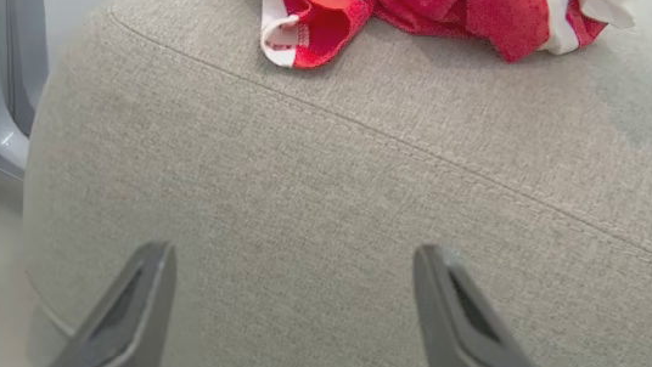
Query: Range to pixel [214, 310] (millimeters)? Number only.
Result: 326
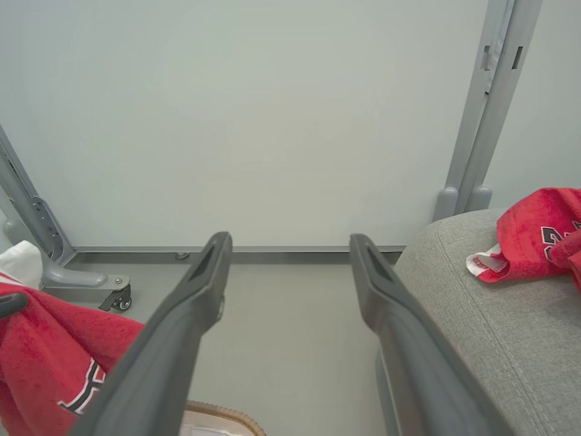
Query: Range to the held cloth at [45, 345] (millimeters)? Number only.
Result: 177
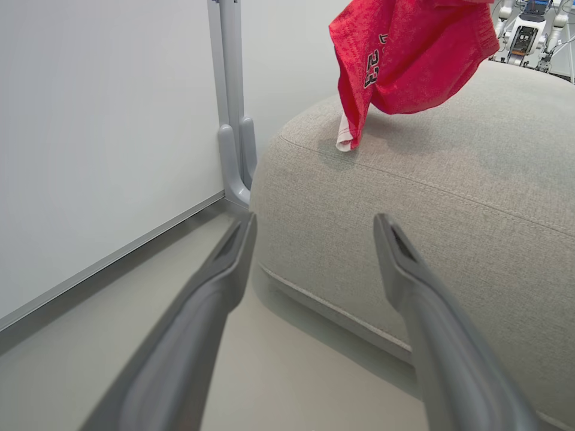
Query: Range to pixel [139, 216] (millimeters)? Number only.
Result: 552
